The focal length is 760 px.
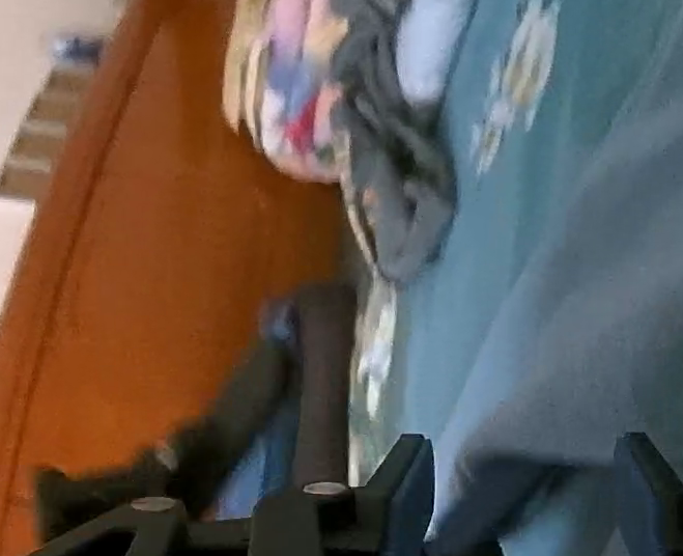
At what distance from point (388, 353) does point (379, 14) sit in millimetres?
350

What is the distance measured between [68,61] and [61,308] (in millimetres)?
813

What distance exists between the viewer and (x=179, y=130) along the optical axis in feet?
5.052

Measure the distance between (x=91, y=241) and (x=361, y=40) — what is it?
2.713ft

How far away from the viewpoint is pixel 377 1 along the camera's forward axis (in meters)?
0.681

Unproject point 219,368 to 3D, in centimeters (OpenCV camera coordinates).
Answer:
(-20.1, 14.4, 124.6)

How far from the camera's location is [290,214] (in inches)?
56.69

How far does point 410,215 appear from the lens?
2.189 feet

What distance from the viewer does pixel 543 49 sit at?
428 millimetres

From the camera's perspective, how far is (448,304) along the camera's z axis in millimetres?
574

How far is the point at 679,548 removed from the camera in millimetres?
84

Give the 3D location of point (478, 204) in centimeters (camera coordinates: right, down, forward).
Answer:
(9.5, -5.1, 53.6)

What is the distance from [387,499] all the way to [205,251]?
1300 mm

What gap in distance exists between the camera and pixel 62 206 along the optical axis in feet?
4.711

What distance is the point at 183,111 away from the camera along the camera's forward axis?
1570 mm

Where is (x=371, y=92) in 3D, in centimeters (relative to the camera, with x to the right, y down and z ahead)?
(2.5, -17.5, 72.8)

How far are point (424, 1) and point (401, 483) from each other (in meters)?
0.607

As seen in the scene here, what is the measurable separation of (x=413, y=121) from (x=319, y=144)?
692mm
